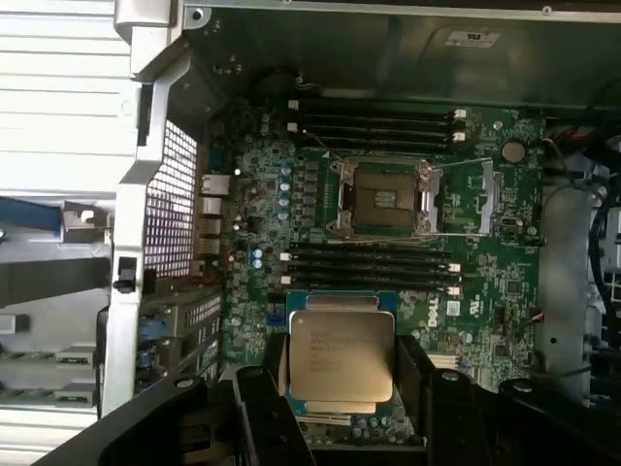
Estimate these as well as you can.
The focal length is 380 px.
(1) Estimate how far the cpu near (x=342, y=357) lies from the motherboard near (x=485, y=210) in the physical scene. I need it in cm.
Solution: About 21.3 cm
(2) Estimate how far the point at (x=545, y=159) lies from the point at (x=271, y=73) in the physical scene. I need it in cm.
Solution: About 26.8 cm
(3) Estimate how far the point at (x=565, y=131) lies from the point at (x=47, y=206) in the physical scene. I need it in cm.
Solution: About 46.6 cm
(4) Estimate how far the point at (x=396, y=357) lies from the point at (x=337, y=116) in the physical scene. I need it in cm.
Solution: About 26.8 cm
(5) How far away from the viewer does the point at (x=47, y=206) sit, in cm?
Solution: About 33.2 cm
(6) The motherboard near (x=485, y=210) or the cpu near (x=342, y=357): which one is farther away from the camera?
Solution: The motherboard
